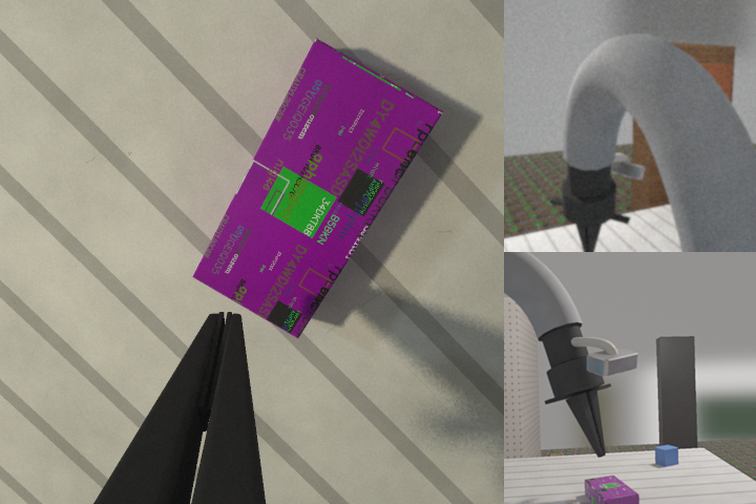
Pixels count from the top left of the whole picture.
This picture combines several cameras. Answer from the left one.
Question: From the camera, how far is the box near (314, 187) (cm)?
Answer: About 16.6 cm.

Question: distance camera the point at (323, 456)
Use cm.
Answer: About 22.4 cm.

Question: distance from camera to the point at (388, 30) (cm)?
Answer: About 16.8 cm.

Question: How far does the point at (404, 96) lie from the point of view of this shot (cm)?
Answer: About 15.1 cm.

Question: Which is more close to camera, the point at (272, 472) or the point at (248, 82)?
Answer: The point at (248, 82).

